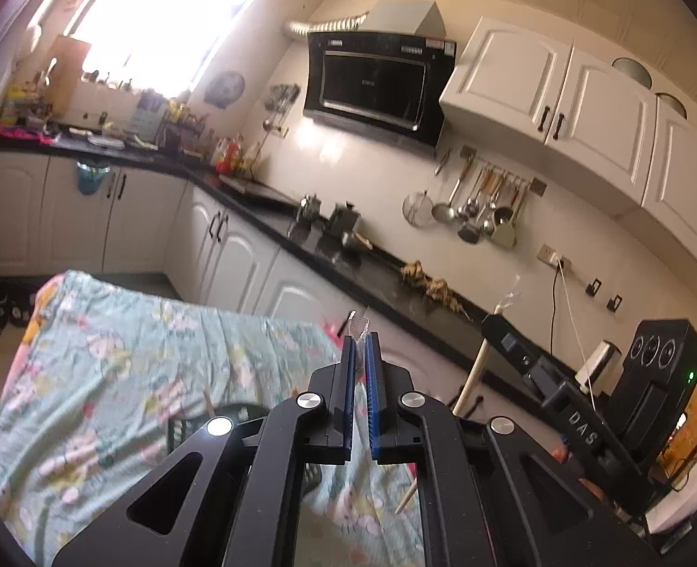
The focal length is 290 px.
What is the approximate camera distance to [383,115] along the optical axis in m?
1.238

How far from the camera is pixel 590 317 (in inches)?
36.65

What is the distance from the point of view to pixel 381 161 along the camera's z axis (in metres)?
1.384

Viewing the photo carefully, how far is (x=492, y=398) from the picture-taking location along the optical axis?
0.663m

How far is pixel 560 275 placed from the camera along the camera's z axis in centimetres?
99.9

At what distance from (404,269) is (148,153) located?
150.3 cm

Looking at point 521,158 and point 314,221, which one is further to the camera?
point 314,221

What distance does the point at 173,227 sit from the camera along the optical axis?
138.8 centimetres

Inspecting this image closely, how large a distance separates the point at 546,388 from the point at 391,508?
1.342ft

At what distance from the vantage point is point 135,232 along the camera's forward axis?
1194mm

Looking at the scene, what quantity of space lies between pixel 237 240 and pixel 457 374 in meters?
0.956

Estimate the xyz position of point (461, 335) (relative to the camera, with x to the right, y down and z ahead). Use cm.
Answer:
(34.9, 16.3, 82.5)

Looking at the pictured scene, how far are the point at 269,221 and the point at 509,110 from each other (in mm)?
1018

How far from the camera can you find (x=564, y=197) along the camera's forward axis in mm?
970

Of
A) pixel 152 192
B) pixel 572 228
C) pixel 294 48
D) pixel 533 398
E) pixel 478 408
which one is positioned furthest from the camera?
pixel 294 48

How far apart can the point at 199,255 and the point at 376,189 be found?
0.958m

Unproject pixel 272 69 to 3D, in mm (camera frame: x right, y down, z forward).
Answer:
(-617, -1680, 1729)

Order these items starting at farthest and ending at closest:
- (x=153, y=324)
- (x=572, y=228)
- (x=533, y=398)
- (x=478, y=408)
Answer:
(x=572, y=228) → (x=478, y=408) → (x=533, y=398) → (x=153, y=324)

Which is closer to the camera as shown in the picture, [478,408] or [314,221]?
[478,408]

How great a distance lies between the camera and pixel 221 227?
1165mm

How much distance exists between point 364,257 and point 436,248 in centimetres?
34.9

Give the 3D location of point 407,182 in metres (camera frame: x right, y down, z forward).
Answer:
(0.290, -0.496, 1.323)

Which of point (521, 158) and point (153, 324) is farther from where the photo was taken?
point (521, 158)
